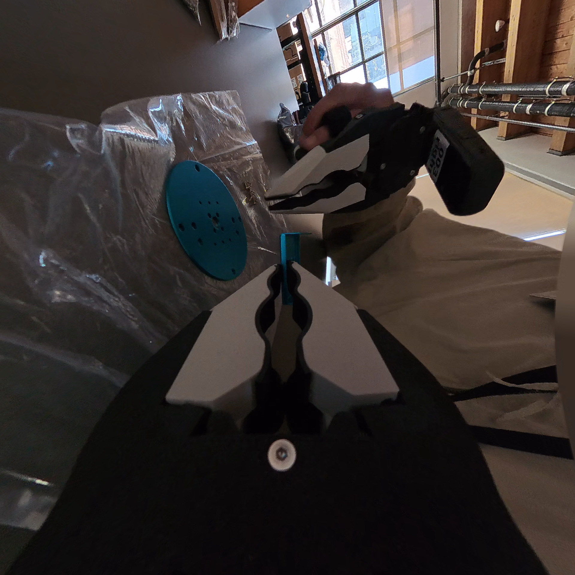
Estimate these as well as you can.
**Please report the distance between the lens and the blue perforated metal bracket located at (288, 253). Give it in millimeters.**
149

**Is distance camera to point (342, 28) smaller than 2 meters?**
no

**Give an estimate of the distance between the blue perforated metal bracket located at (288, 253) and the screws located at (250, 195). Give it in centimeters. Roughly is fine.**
11

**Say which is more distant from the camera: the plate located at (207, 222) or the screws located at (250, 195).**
screws

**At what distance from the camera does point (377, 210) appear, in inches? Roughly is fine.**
13

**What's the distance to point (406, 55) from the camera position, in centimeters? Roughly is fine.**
475

